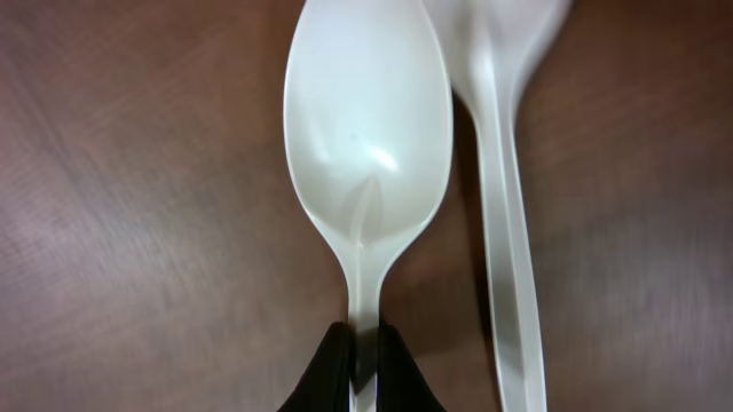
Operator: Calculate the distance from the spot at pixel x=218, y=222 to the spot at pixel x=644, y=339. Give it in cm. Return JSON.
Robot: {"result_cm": 11.2}
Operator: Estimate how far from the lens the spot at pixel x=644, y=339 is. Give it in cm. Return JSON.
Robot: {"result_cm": 9.2}
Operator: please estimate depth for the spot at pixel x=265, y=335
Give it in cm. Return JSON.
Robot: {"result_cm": 10.0}
